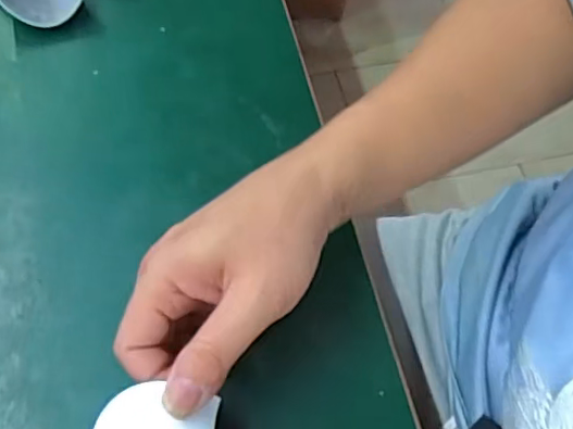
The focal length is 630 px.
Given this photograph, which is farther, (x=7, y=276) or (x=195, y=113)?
(x=195, y=113)

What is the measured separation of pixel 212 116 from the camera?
1.380 feet

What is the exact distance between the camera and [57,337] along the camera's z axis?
13.61 inches

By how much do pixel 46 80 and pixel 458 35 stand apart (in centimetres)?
27.0

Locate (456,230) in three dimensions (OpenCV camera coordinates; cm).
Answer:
(13.4, 1.3, 50.8)

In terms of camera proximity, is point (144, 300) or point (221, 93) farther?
point (221, 93)

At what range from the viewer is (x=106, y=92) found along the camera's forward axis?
419 mm

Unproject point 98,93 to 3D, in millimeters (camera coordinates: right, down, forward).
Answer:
(-128, -82, 418)

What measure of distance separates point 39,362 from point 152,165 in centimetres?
13.8

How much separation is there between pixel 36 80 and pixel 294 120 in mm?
180

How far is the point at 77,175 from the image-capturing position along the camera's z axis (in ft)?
1.288

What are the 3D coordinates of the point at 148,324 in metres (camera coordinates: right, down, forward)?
(-0.065, 0.052, 0.292)

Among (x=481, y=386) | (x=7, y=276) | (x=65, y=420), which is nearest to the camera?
(x=65, y=420)

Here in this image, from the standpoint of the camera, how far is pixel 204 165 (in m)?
0.403

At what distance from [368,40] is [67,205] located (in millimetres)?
1064

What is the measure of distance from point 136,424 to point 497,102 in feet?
0.798

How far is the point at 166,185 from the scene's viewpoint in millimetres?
395

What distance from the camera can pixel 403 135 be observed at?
32.2 centimetres

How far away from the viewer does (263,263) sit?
0.292 meters

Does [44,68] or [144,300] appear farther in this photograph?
[44,68]

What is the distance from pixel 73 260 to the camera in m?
0.367

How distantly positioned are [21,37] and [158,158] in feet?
0.467

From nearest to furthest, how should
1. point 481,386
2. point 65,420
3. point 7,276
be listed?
point 65,420, point 7,276, point 481,386
